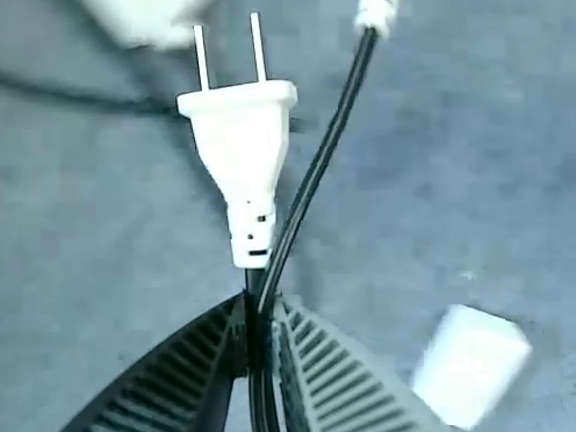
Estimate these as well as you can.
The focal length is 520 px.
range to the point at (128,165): 21.7 centimeters
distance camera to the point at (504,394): 23.0 centimeters
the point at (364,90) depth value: 19.8 centimeters
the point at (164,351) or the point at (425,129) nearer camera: The point at (164,351)
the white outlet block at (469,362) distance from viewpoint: 21.2 centimeters
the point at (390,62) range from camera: 19.5 centimeters
